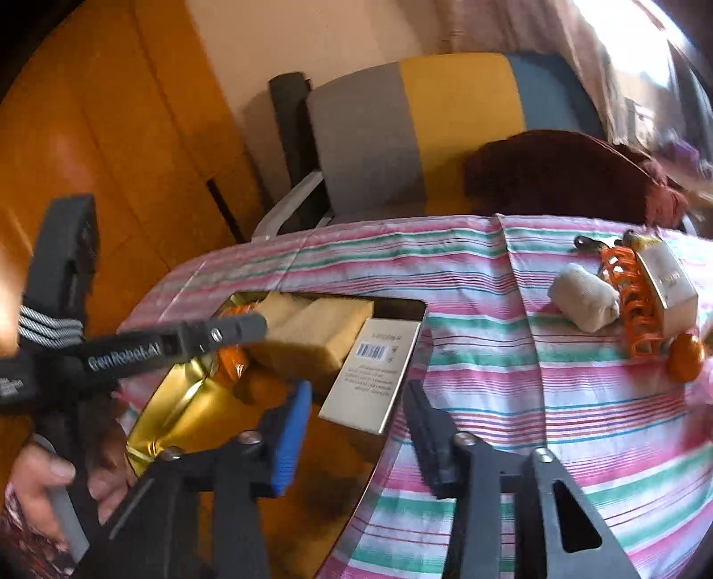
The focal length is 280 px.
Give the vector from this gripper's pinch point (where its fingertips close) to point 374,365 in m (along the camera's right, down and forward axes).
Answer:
(0.014, 0.003, 0.071)

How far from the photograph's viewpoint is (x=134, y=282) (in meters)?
0.69

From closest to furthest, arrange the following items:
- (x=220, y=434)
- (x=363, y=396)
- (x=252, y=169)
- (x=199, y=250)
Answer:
(x=363, y=396), (x=220, y=434), (x=199, y=250), (x=252, y=169)

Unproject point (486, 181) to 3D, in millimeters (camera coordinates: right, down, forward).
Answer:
(387, -383, 671)

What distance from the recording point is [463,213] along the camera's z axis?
77.6 centimetres

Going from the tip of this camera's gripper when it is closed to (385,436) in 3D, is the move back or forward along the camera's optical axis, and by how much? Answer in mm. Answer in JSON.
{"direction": "forward", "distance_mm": 30}

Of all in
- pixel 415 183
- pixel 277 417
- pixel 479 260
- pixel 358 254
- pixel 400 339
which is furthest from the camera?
pixel 415 183

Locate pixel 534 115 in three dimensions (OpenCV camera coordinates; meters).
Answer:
(0.571, -0.628, 0.558)

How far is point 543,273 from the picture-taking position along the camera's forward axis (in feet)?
0.90

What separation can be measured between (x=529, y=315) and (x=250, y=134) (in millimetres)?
1443

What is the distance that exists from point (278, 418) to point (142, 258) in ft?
3.17

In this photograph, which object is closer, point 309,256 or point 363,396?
point 363,396

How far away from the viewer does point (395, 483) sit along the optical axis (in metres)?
0.18

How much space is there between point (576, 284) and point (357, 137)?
878 mm

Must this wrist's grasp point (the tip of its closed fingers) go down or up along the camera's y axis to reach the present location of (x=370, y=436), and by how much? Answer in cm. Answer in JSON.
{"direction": "down", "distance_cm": 4.6}

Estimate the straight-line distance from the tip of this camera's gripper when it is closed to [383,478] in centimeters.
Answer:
8.8

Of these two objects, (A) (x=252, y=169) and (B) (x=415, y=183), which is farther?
(A) (x=252, y=169)

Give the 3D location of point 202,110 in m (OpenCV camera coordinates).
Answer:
(-0.693, -0.918, 0.847)

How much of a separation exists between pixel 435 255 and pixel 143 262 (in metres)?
0.92

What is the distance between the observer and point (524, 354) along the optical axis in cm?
21.9

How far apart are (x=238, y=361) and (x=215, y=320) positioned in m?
0.16

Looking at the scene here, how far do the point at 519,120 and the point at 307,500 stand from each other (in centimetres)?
103.1

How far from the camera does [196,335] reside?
118 mm

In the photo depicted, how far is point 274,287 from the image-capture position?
42.5 centimetres

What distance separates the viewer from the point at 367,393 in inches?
7.27

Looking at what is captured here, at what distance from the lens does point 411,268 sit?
1.146ft

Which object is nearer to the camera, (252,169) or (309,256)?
(309,256)
